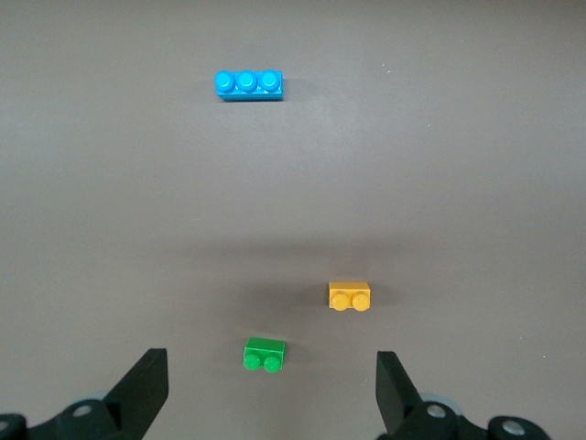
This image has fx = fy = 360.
Tell me if the green brick at (264, 355) is further right than the fingers.
Answer: no
Is the blue brick at (249, 84) on the left or right of the gripper as seen in the photo?
Answer: The answer is left.
How far would my fingertips travel in a straight line to get to the yellow block (millimeters)?
Answer: approx 396 mm
How far must I push the gripper forward so the fingertips line up with the green brick at (264, 355) (millimeters)?
Answer: 383 mm or so.
tcp to the blue brick at (249, 84) along the approach axis, how far
Give it in millimeters.
Answer: That'd be 349 mm.
